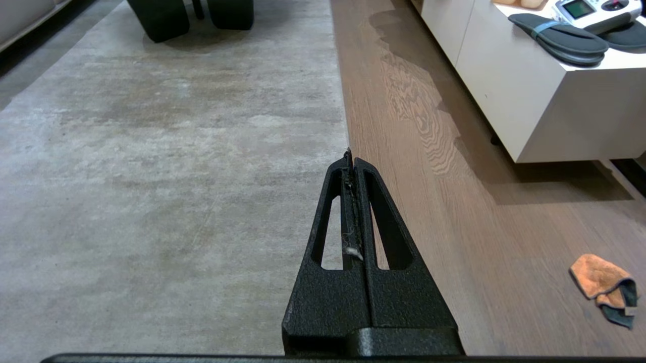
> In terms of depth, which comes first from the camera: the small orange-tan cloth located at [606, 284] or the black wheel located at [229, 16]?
the small orange-tan cloth
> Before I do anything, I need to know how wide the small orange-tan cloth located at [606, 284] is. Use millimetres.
about 95 mm
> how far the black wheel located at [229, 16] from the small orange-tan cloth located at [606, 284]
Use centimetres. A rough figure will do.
about 196 cm
